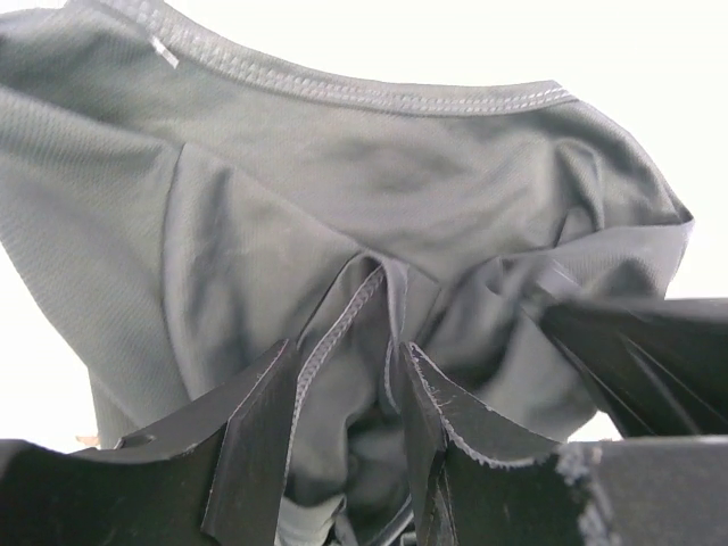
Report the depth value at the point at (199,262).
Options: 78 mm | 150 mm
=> 150 mm
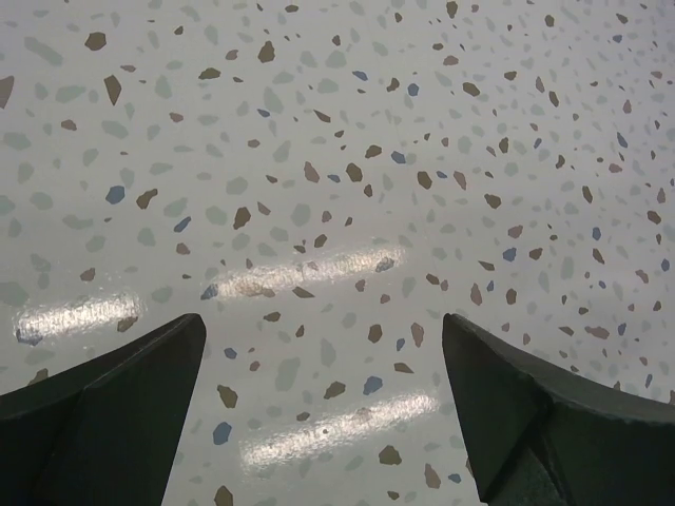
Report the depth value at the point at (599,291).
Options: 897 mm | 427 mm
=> 427 mm
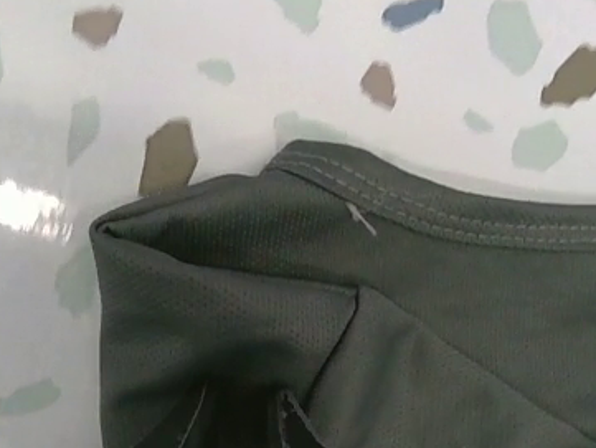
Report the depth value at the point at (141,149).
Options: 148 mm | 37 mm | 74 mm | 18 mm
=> 148 mm
